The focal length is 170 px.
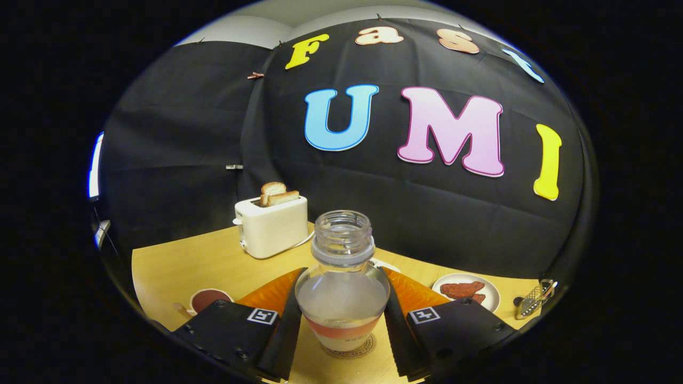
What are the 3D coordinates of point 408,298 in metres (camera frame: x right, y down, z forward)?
(0.039, 0.071, 0.086)

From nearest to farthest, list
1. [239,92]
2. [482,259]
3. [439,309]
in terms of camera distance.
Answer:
[439,309], [482,259], [239,92]

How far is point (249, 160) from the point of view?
0.945 metres

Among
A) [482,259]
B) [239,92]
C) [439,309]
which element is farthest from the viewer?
[239,92]

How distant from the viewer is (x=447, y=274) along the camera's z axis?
0.356 meters

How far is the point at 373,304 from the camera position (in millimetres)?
85

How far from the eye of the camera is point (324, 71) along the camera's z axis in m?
0.582

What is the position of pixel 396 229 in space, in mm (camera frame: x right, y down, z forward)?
(166, 115, 550)

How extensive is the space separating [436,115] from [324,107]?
43.0 cm

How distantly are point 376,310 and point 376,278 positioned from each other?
0.026 meters

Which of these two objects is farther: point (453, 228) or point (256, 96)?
point (256, 96)

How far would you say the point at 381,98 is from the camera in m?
0.494

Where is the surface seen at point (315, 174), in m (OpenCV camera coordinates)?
(-0.120, -0.115, 0.685)

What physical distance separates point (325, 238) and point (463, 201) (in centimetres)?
49.3

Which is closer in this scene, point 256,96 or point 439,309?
point 439,309

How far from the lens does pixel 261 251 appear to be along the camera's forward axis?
0.414m

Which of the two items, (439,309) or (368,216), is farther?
(368,216)

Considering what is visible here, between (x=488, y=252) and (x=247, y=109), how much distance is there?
150.2 centimetres

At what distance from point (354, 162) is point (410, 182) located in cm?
20.5

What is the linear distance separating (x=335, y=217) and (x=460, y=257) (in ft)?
1.824

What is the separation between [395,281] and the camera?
0.111 meters

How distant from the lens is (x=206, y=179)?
821 mm

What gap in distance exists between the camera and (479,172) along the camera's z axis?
389 millimetres
